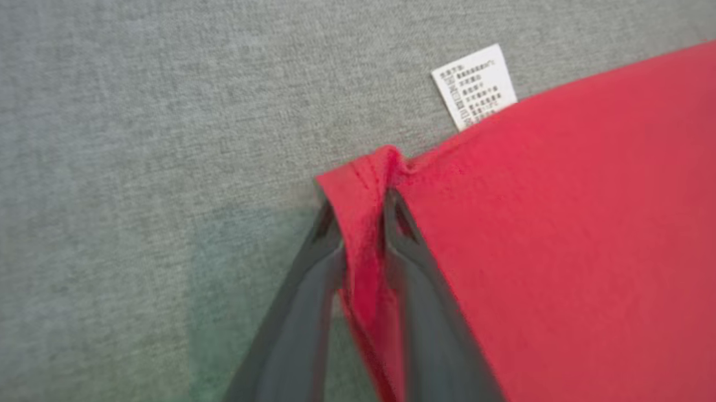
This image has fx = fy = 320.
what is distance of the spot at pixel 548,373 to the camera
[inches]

4.1 inches

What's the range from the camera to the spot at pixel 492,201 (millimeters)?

106 millimeters

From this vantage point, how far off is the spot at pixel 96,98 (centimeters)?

8.5 centimeters

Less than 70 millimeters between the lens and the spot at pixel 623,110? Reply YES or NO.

NO

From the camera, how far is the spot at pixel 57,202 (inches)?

3.2 inches

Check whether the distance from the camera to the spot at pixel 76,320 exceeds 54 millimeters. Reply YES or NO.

YES

